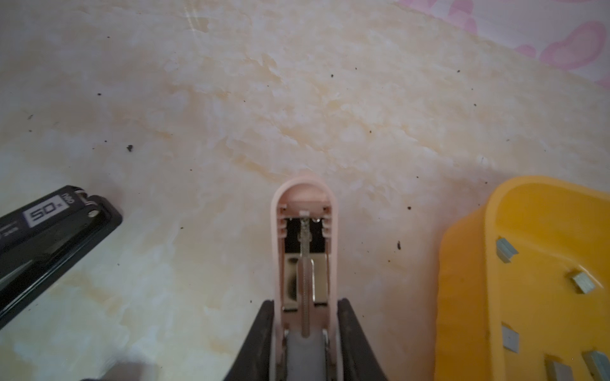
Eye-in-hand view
Measured from the camera, is the yellow plastic tray at (469, 264) farther than the surface at (144, 164)? Answer yes or no.
no
In this picture, how far from the camera is the surface at (302, 286)?
around 7.6 centimetres
The surface at (252, 254) vs the surface at (245, 53), which is nearer the lens?
the surface at (252, 254)
Please report the distance between the lens and the surface at (183, 174).
around 19.6 centimetres
ok so the surface at (220, 77) and the surface at (203, 351), which one is further away from the camera in this shot
the surface at (220, 77)
